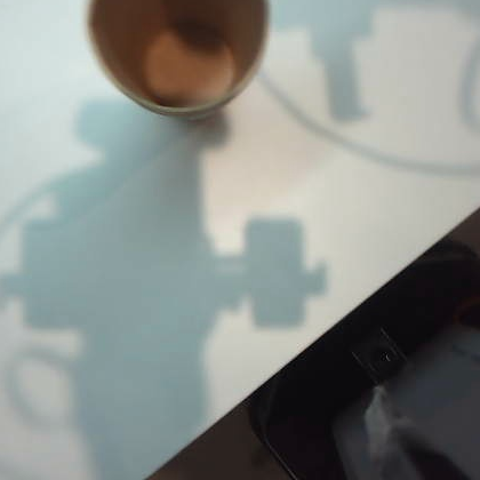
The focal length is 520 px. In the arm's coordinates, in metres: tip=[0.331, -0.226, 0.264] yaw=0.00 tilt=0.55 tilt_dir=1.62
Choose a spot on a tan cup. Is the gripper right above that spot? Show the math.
Tan cup: pixel (177, 14)
Spot straight below the gripper: (218, 284)
Offset right in the picture ≈ -0.024 m
Offset up in the picture ≈ 0.150 m
Picture right, in the arm's axes = (cos(yaw), sin(yaw)) = (cos(0.00), sin(0.00)) = (1.000, 0.000)
Picture up, in the arm's axes = (-sin(yaw), cos(yaw)) = (0.000, 1.000)
Move = offset right · picture right + offset up · picture up = -0.024 · (1.000, 0.000) + 0.150 · (0.000, 1.000) = (-0.024, 0.150) m
New position = tip + move = (0.331, -0.226) + (-0.024, 0.150) = (0.307, -0.076) m
Distance to move = √((-0.024)² + 0.150²) = 0.152 m
Lined up (within 0.02 m)? 0.152 ≥ 0.02, so no
